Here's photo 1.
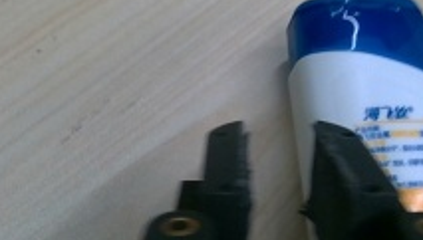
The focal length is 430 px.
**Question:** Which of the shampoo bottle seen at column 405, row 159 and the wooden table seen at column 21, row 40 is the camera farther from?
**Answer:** wooden table

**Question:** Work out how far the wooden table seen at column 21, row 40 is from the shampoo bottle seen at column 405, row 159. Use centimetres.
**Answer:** 13.8

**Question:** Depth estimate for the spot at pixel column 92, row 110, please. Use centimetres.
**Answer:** 15.4

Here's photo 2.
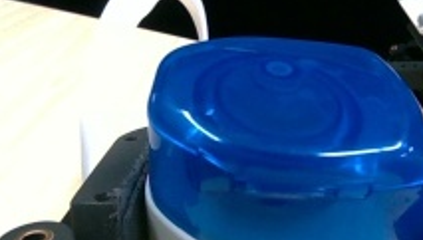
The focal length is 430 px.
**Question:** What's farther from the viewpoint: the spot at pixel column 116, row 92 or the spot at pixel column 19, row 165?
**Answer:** spot at pixel column 116, row 92

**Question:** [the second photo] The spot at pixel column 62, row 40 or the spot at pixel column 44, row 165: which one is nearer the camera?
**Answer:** spot at pixel column 44, row 165

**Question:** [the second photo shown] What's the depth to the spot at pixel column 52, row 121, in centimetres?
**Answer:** 31.7

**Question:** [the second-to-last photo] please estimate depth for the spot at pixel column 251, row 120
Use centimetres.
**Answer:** 15.4

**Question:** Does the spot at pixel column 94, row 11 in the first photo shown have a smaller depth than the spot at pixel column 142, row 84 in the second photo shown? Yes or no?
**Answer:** Yes.

